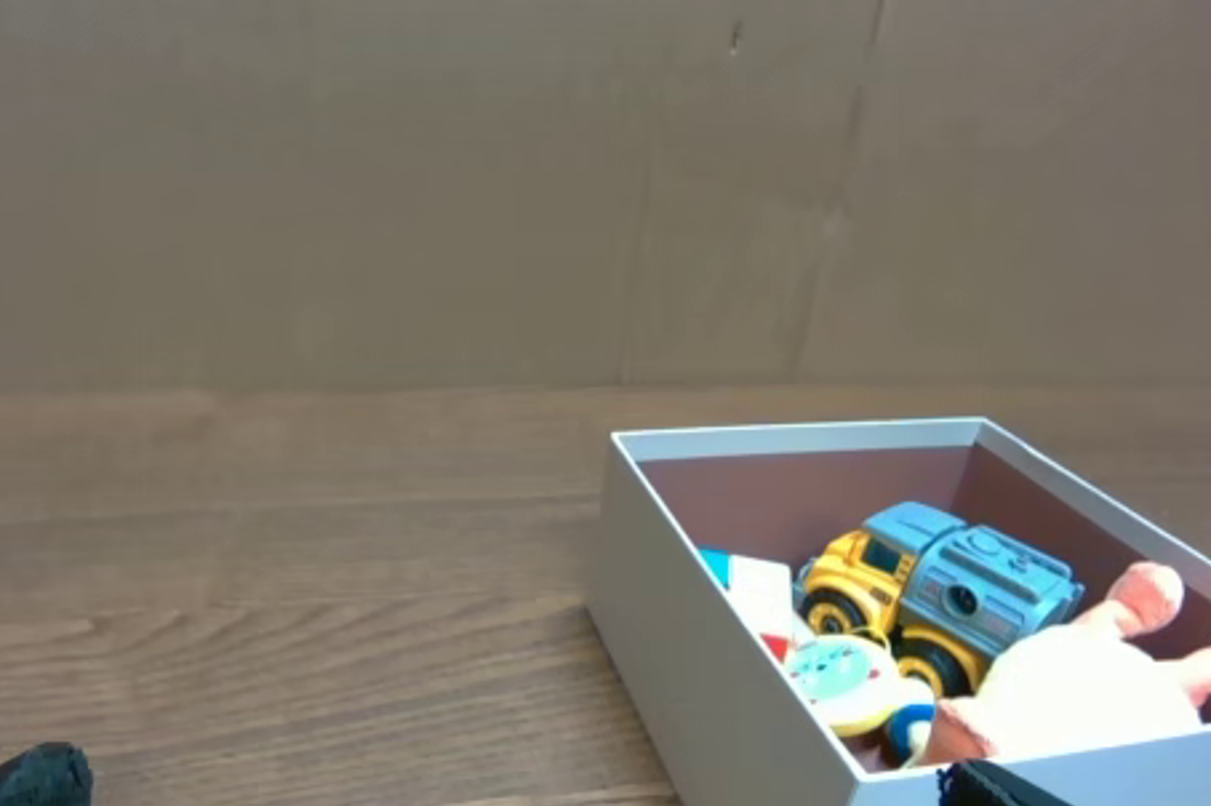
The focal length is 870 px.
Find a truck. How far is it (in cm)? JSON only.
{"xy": [926, 577], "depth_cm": 34.3}
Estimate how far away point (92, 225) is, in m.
0.515
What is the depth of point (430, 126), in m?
0.529
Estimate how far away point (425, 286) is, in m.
0.578
